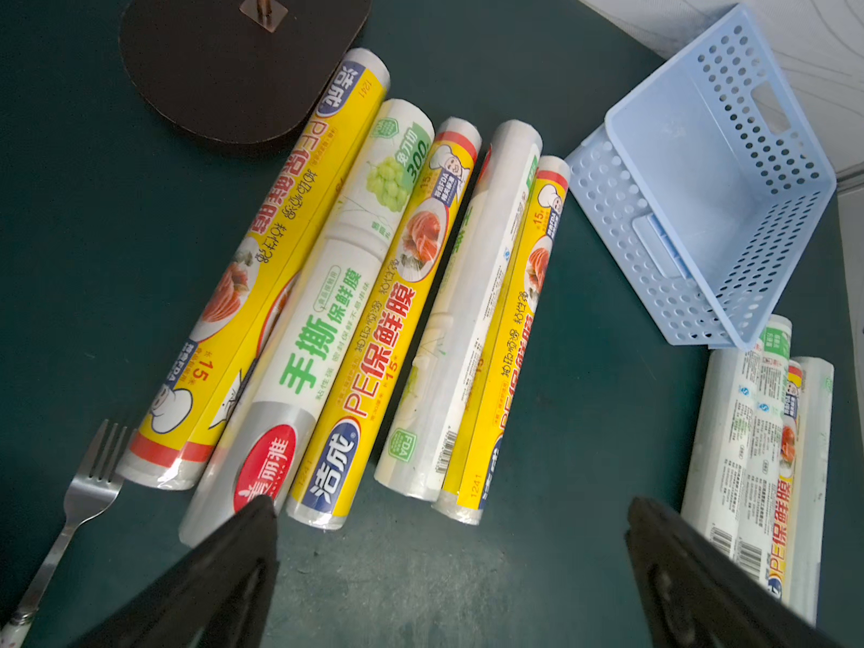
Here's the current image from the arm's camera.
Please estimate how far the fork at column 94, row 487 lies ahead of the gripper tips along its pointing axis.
8.3 cm.
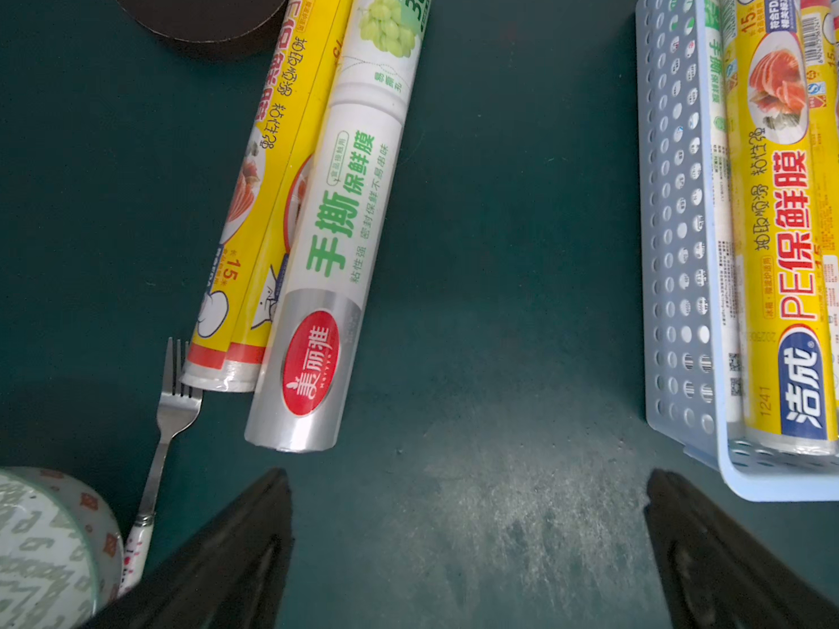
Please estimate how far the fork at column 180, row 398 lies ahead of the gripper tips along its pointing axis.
11.4 cm.
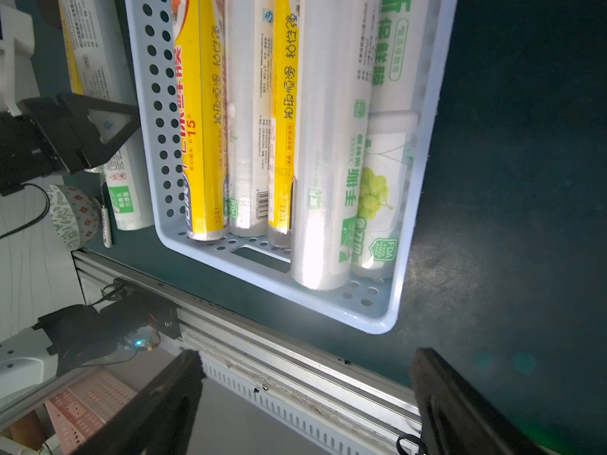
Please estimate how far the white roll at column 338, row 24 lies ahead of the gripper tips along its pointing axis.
10.6 cm.
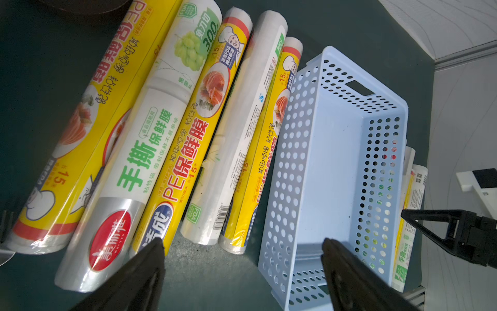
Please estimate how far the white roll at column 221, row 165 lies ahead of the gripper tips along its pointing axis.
12.0 cm.
